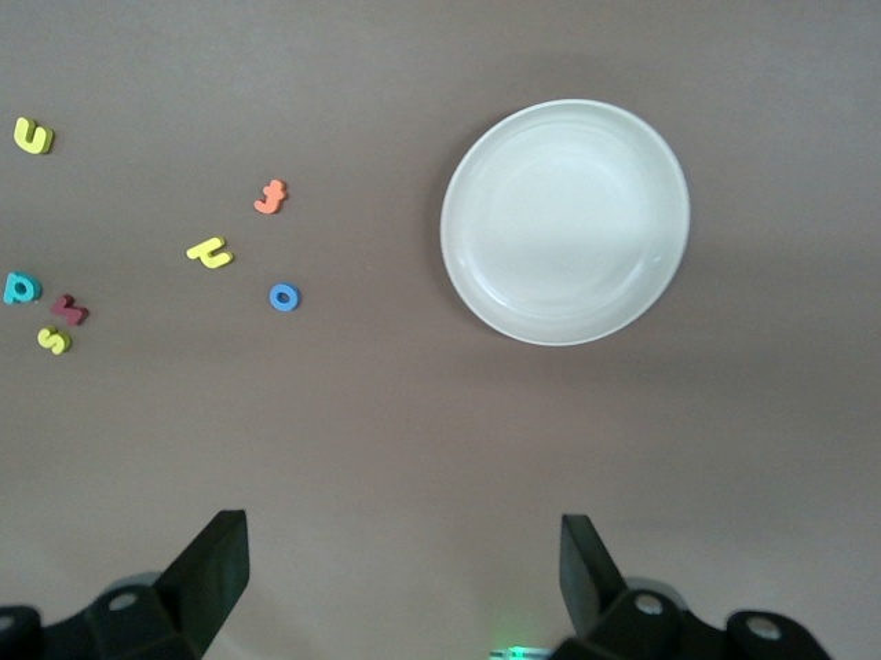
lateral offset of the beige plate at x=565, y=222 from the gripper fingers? right: 4.5 inches
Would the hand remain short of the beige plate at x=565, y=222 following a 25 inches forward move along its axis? no
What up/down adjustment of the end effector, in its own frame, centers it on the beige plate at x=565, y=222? up: 4.7 inches
